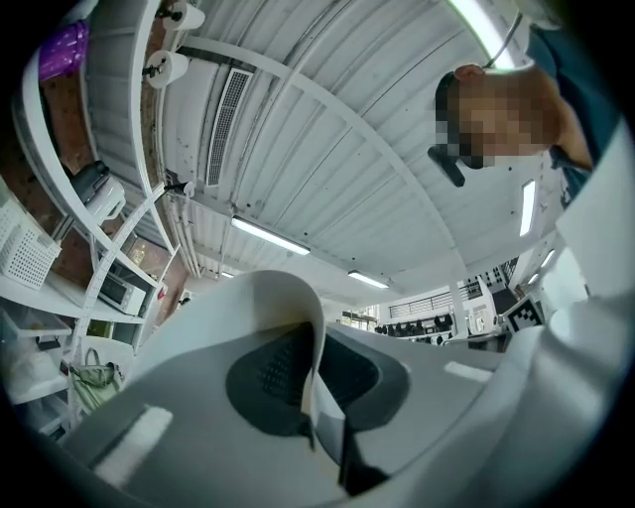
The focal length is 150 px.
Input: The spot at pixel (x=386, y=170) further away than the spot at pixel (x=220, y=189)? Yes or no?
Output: no
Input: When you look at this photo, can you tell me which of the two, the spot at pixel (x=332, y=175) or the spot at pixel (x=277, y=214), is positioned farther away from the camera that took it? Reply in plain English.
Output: The spot at pixel (x=277, y=214) sits farther back.
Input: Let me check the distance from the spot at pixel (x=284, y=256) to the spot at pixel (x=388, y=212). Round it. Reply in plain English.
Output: I'd say 7 feet.
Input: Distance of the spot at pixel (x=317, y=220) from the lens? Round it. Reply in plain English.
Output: It's roughly 7 feet from the lens.
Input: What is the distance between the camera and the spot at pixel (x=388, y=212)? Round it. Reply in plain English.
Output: The spot at pixel (x=388, y=212) sits about 6 feet away.
